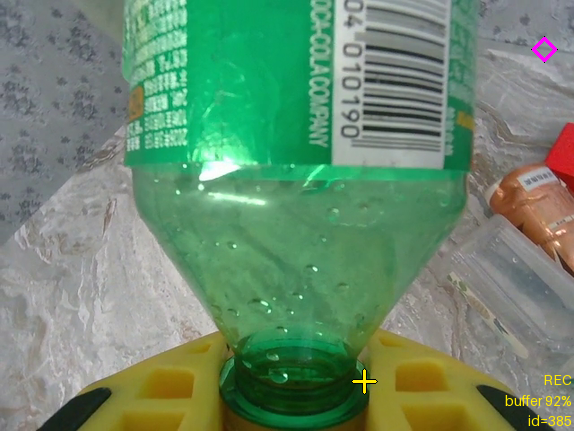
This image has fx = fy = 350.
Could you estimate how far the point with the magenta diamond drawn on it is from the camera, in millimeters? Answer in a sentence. From the viewpoint of this photo, the point with the magenta diamond drawn on it is 430 mm away.
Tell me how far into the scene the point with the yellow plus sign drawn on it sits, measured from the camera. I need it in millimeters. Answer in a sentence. The point with the yellow plus sign drawn on it appears at a camera distance of 67 mm.
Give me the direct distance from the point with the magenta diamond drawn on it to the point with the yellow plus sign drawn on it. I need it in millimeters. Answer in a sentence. The vector from the point with the magenta diamond drawn on it to the point with the yellow plus sign drawn on it has a length of 529 mm.
